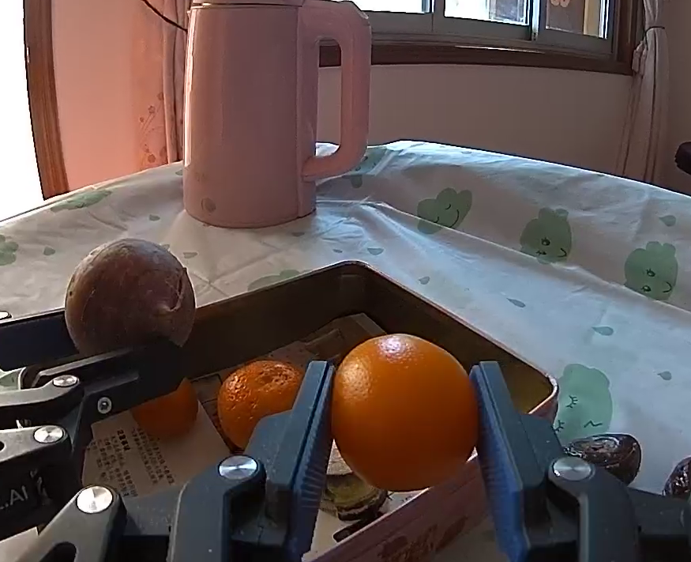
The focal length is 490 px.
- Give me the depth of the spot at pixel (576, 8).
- Roughly 67.9 inches.
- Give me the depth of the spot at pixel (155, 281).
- Roughly 6.1 inches.
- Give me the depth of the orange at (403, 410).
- Roughly 4.0 inches.
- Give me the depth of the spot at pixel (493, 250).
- Roughly 14.9 inches.
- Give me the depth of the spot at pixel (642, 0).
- Roughly 64.7 inches.
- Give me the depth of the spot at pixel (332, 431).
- Roughly 4.3 inches.
